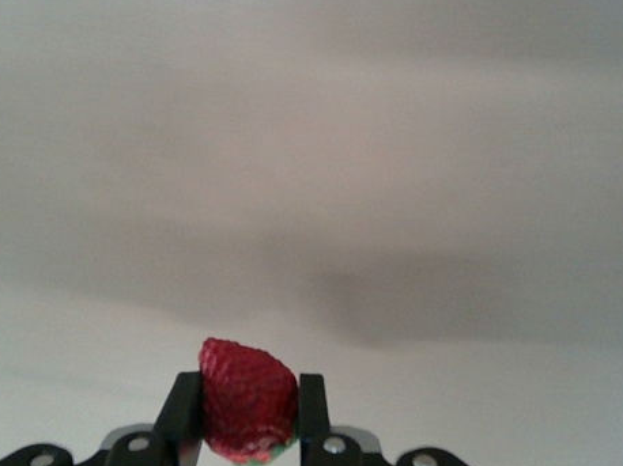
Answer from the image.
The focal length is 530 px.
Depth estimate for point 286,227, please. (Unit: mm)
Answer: Somewhere near 201 mm.
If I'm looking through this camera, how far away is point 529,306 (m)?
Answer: It's about 0.204 m away.
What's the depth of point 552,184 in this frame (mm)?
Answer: 177 mm from the camera.
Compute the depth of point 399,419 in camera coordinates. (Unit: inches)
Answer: Approximately 9.8 in.
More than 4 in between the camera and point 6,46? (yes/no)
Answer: Yes.
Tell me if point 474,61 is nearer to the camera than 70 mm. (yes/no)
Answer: No.
